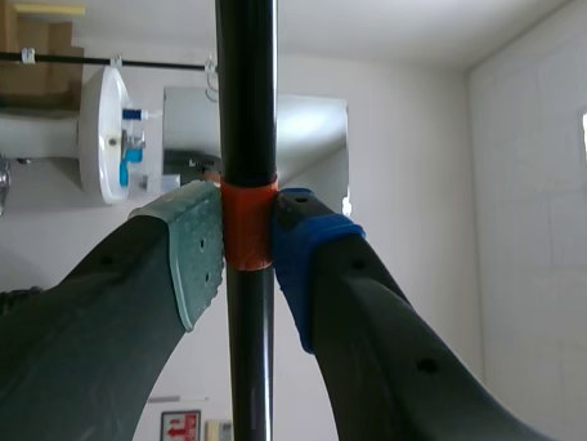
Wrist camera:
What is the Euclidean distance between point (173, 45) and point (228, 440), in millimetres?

approx. 1923 mm

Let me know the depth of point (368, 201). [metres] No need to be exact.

approx. 2.68 m

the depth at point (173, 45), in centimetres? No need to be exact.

approx. 246 cm

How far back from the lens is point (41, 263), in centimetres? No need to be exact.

approx. 231 cm

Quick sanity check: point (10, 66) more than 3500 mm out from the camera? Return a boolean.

false

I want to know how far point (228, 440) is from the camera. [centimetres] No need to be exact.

approx. 242 cm

